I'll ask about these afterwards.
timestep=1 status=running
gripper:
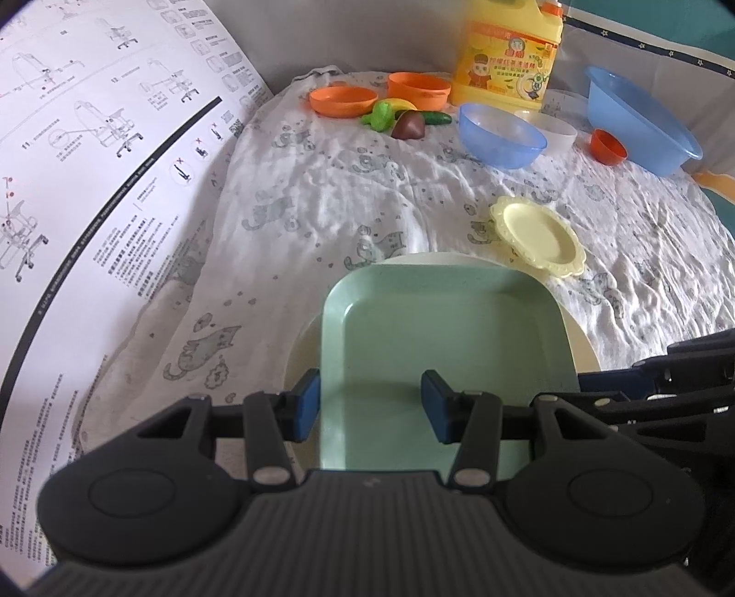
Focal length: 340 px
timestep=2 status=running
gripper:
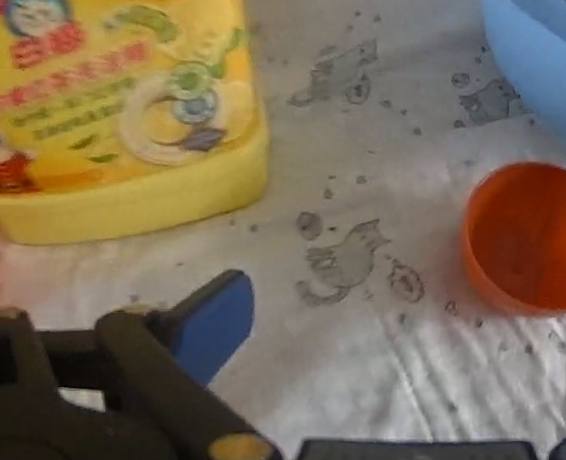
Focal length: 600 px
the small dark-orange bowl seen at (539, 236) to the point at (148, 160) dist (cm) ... 16.8
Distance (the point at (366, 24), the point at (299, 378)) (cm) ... 20.2
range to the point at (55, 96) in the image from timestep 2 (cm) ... 21.1
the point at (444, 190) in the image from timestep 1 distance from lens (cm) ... 31.0
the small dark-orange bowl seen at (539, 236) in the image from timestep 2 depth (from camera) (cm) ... 23.8
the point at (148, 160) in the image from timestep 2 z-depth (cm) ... 24.4
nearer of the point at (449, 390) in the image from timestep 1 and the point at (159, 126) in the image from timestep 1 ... point at (449, 390) in the image from timestep 1
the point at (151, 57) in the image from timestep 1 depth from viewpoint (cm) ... 28.4
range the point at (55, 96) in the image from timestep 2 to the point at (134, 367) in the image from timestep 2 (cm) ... 15.5
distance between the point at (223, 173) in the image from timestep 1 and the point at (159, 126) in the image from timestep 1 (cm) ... 10.0
